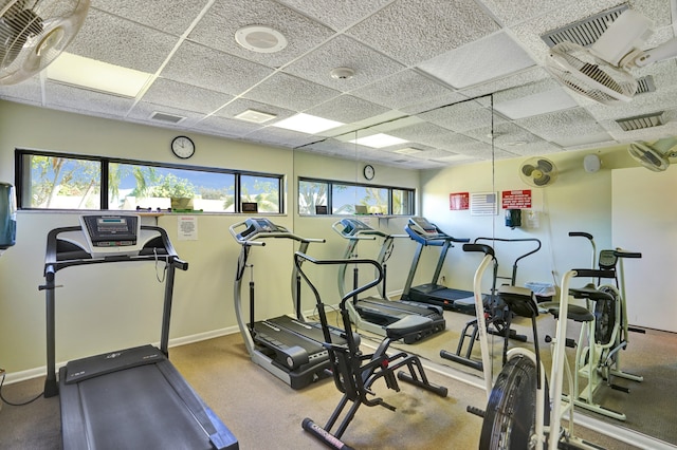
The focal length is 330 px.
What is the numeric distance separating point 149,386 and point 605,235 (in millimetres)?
4030

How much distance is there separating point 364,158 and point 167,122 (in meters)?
2.65

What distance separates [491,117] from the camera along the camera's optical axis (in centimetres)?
334

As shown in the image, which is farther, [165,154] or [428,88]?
[165,154]

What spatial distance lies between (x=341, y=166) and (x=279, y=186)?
973 mm

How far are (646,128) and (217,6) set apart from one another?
3.61m

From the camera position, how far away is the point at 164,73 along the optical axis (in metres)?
2.47

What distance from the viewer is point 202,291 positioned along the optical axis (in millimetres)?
4066

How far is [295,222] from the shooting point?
4.95 metres

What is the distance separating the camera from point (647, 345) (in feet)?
9.82

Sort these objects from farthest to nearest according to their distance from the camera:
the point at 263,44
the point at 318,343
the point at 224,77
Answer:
the point at 318,343 > the point at 224,77 > the point at 263,44

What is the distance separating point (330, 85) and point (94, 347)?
3447mm

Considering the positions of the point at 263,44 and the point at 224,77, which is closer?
the point at 263,44

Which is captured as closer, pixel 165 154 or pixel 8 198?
pixel 8 198

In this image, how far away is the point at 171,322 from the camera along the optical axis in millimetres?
3848

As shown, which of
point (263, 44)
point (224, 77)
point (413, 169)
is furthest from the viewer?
point (413, 169)

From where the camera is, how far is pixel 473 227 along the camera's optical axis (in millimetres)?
3951

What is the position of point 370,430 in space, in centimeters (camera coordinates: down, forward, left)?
(142, 229, -22)

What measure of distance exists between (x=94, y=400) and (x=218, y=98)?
2.48m

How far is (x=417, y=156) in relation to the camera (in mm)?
4789

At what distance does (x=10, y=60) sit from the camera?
105 centimetres

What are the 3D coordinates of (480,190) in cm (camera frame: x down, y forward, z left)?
(-40, 387, -165)

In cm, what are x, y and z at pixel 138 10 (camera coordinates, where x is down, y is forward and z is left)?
(-111, 171, 103)
